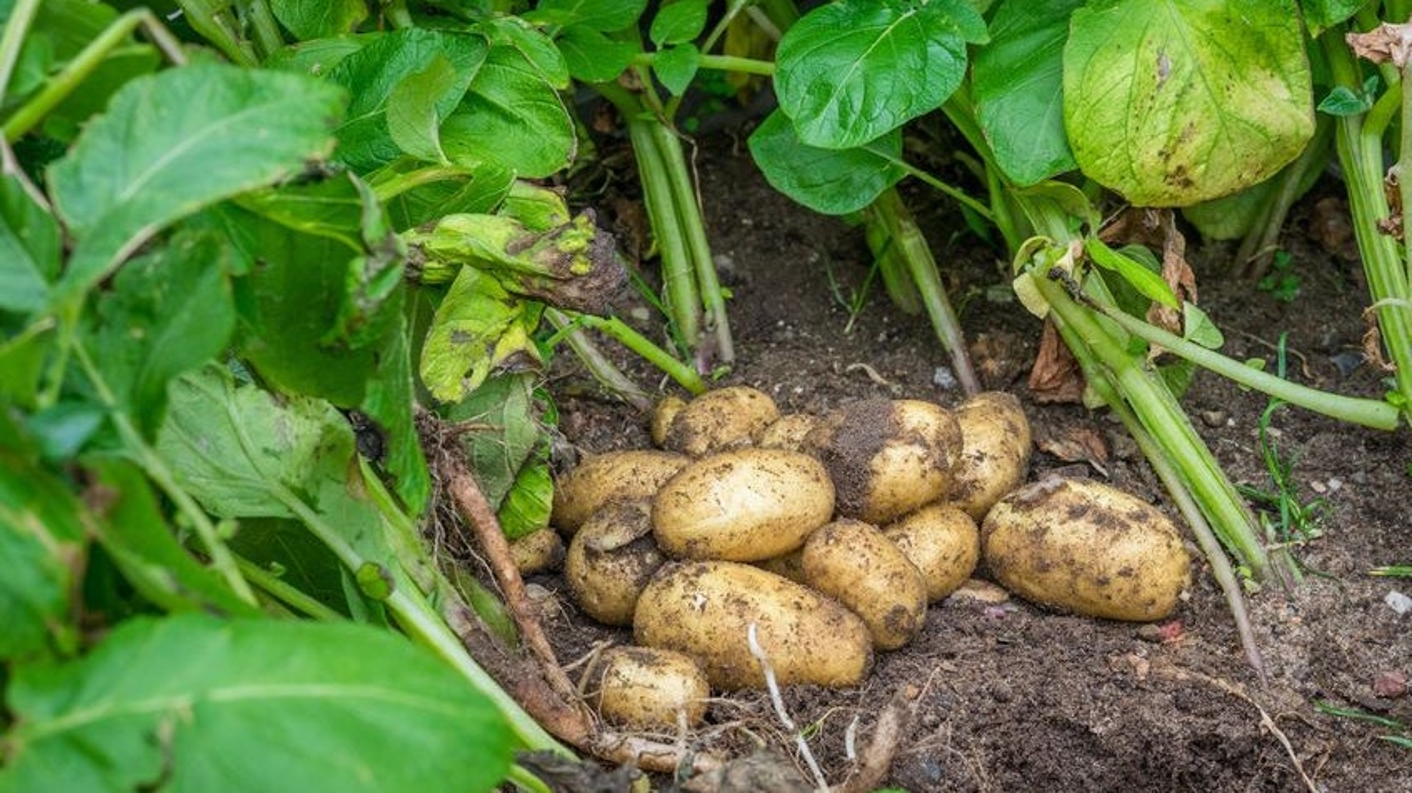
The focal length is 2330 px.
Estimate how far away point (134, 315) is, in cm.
71.6
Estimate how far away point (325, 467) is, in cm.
85.0
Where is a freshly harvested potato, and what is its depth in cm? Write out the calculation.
Location: (727, 620)
Edges: (639, 598), (871, 655)
Size in pixels = √((871 − 639)² + (655 − 598)²) = 239 px
Real size ≈ 9.2 cm
Depth = focal length × real size / size in pixels = 2330 × 9.2 / 239 = 89.7 cm
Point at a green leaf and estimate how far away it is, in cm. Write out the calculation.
Location: (182, 154)
Edges: (65, 217), (332, 87)
Size in pixels = √((332 − 65)² + (217 − 87)²) = 297 px
Real size ≈ 9.0 cm
Depth = focal length × real size / size in pixels = 2330 × 9.0 / 297 = 70.6 cm
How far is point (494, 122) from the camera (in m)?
0.967
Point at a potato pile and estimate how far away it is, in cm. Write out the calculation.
Location: (832, 542)
Edges: (567, 567), (1157, 512)
Size in pixels = √((1157 − 567)² + (567 − 512)²) = 593 px
Real size ≈ 24.0 cm
Depth = focal length × real size / size in pixels = 2330 × 24.0 / 593 = 94.3 cm
